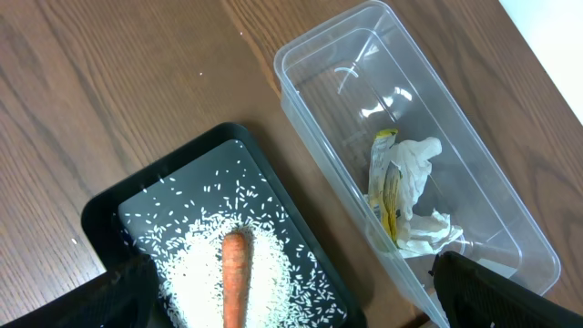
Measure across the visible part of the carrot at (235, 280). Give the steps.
Actual size: about 2.6 cm
Endpoints: (223, 280), (248, 280)
Size in pixels = 248 - 223 = 25 px
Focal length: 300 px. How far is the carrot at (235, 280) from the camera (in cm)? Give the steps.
Distance from the camera = focal length * actual size / size in pixels = 300 * 2.6 / 25 = 31.2 cm
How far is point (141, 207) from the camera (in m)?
0.328
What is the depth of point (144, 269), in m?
0.091
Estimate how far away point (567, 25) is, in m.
0.372
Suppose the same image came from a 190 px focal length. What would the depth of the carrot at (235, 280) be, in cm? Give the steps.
Distance from the camera = focal length * actual size / size in pixels = 190 * 2.6 / 25 = 19.8 cm
